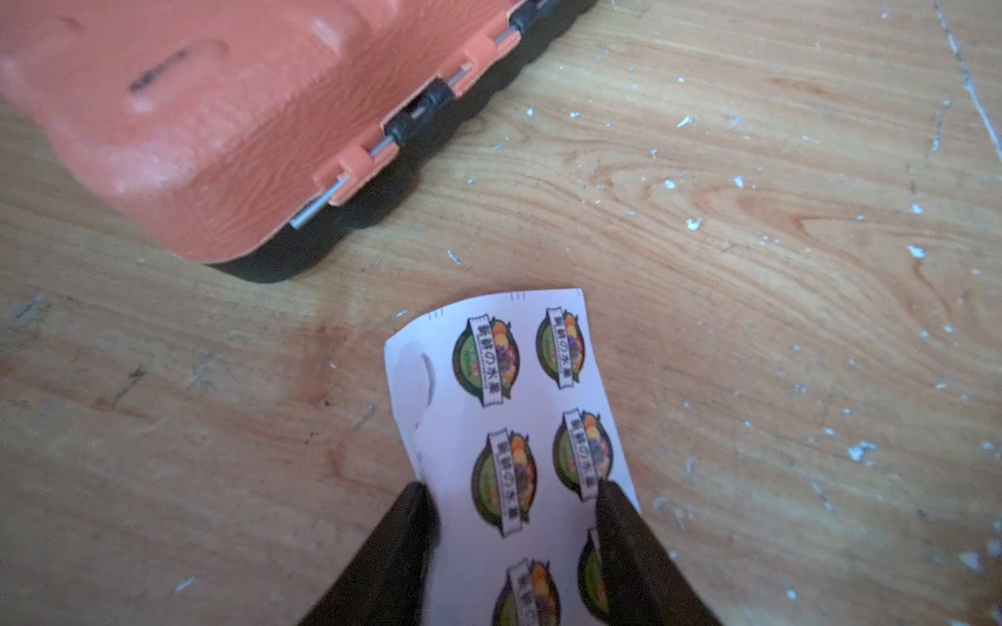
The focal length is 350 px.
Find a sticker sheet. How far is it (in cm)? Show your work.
Pixel: (502, 413)
Opposite edges: (418, 477), (622, 448)
Span in pixels = √((622 − 418)² + (477 − 448)²) = 206 px
True span ≈ 5.6 cm
Depth = focal length × true span ÷ span in pixels = 350 × 5.6 ÷ 206 = 9.5 cm
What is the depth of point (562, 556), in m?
0.08
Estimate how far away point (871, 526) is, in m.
0.10
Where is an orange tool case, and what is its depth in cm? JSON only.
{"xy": [252, 122], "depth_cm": 7.6}
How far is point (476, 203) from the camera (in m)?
0.13
